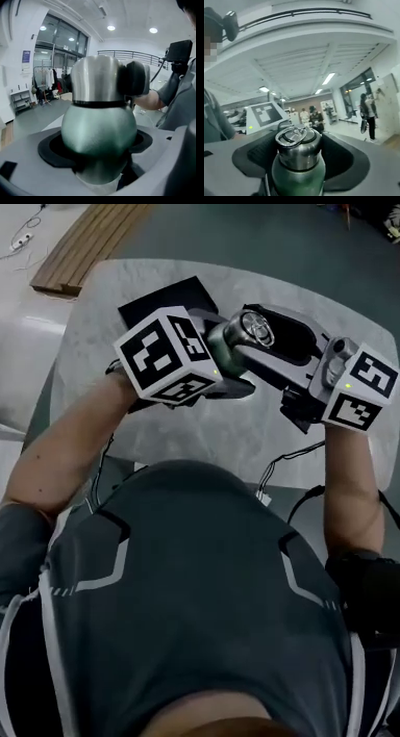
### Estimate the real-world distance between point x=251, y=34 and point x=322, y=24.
about 4.2 feet

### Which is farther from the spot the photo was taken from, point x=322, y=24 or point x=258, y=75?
point x=258, y=75

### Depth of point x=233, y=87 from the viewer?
about 8.8 feet

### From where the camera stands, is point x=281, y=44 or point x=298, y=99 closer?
point x=281, y=44

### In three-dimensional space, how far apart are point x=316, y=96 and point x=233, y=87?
about 16.3 feet

